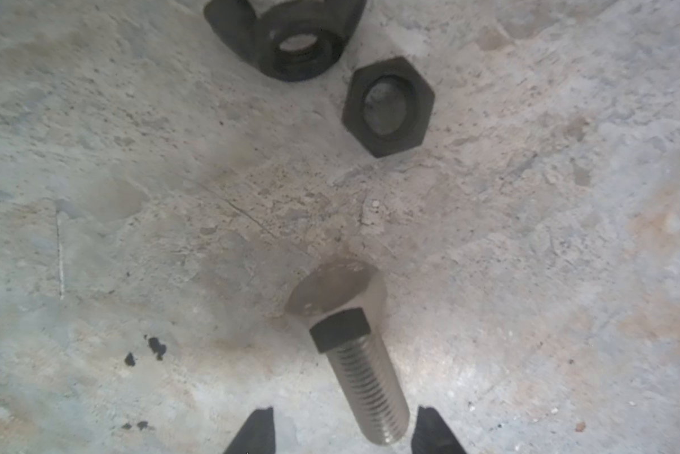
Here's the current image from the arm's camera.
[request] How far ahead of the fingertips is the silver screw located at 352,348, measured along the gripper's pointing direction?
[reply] Roughly 0.9 cm ahead of the tips.
